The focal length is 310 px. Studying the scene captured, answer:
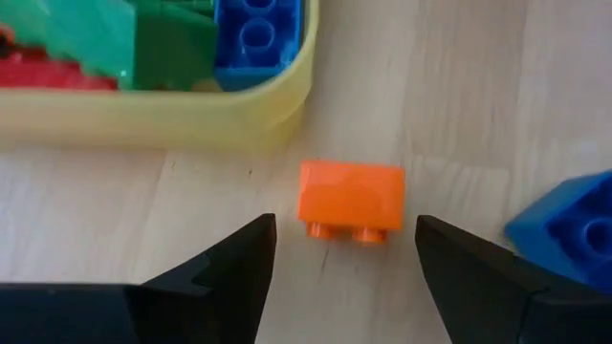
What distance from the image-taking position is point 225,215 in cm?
12.5

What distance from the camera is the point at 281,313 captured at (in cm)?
11.8

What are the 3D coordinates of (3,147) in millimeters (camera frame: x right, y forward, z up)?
(-132, 132, 12)

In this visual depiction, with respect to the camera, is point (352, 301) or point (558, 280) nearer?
point (558, 280)

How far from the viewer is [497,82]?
0.132 m

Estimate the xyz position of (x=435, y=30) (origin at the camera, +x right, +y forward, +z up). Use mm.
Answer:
(57, 138, 65)

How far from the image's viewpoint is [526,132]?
0.420ft

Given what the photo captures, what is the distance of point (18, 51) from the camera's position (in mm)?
109

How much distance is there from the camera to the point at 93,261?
0.123 metres

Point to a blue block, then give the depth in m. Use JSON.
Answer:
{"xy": [569, 234], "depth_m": 0.101}

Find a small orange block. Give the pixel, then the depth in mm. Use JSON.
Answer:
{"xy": [350, 199], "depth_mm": 98}

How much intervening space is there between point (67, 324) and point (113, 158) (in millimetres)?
112

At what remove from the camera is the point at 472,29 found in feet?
0.450

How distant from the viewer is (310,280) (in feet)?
0.393

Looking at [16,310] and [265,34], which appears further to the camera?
[265,34]

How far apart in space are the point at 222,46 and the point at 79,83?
5.0 centimetres

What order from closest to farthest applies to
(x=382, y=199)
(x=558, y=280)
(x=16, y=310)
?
1. (x=16, y=310)
2. (x=558, y=280)
3. (x=382, y=199)

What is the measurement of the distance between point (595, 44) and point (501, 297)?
0.456 ft
